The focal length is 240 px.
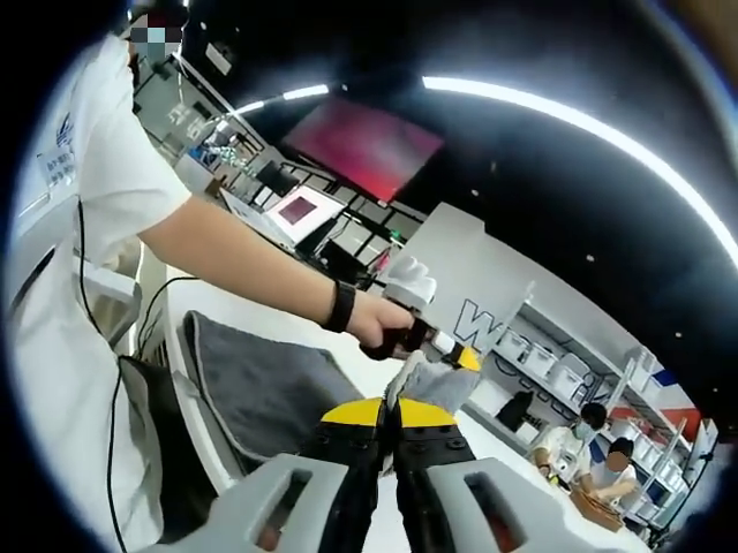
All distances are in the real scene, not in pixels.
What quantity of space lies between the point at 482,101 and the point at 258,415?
2.523m

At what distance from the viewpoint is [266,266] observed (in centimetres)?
24.6

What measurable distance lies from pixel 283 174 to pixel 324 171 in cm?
242.2

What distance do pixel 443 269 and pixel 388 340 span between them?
9.107 feet

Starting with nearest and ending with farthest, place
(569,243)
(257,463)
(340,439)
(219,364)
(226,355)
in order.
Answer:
(340,439), (257,463), (219,364), (226,355), (569,243)

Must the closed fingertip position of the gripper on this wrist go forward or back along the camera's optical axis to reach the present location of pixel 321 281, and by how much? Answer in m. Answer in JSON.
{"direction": "forward", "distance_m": 0.156}

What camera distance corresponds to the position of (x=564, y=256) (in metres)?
2.364

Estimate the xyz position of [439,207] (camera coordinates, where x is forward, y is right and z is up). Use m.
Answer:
(3.212, 0.789, 1.109)

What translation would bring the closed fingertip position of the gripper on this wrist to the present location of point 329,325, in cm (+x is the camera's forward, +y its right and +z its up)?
(16.4, -7.8, 0.8)

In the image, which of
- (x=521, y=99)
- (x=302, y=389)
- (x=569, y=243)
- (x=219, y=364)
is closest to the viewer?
(x=219, y=364)

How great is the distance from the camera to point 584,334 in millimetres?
2182

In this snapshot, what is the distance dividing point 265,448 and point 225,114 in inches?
265.14

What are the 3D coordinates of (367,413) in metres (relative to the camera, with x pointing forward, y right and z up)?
(0.093, -0.007, -0.053)

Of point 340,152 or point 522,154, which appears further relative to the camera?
point 522,154

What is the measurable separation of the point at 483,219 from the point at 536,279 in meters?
1.089

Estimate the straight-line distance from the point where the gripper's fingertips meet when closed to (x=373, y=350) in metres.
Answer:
0.197

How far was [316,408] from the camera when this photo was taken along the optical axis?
1.004ft

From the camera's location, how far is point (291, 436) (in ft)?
0.719

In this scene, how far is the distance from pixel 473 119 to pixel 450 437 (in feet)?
8.604

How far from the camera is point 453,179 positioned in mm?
2906

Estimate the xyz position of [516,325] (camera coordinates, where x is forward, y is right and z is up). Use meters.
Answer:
(2.489, 1.529, -0.441)

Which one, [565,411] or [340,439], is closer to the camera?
[340,439]

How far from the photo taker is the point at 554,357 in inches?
68.85

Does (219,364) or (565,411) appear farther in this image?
(565,411)

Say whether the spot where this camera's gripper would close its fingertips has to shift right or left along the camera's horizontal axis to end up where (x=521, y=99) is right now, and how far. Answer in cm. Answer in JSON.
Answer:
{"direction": "right", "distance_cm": 94.7}

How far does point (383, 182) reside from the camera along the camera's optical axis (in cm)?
74.2

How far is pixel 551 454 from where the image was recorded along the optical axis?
986mm
